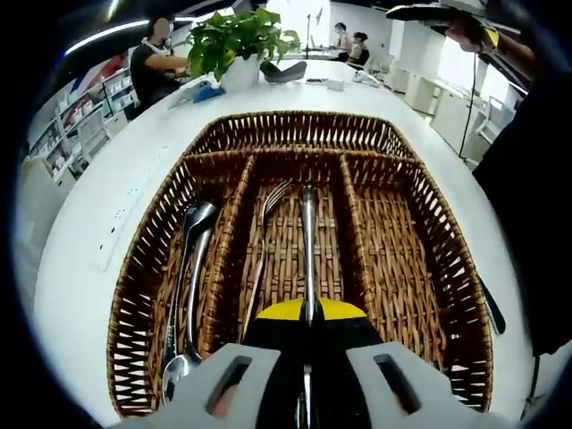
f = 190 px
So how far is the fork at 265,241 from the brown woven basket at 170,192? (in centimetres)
10.7 centimeters.
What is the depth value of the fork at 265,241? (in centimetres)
15.4 centimeters.
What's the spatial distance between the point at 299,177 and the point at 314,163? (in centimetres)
2.2 centimeters.
